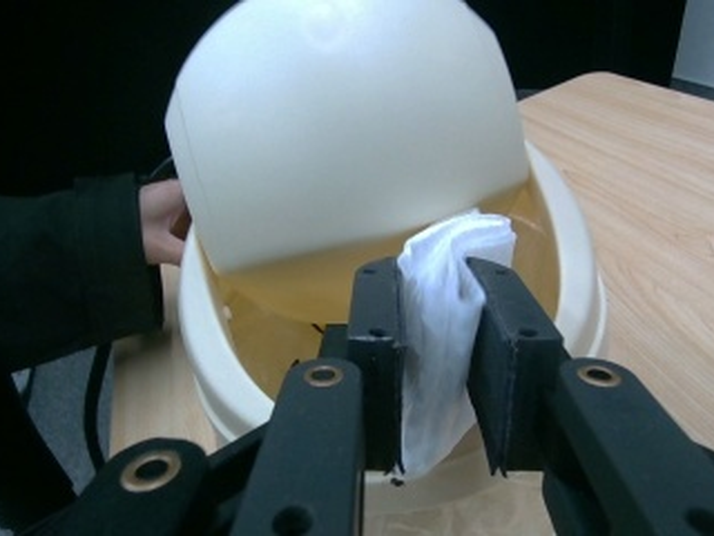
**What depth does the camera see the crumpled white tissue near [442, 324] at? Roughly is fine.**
4 in

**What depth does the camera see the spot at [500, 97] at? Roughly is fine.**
5 in

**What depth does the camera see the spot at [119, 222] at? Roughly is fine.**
12 in

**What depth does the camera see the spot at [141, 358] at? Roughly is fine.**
15 in

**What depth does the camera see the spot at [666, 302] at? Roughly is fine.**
12 in

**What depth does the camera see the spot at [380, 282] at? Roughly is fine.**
4 in

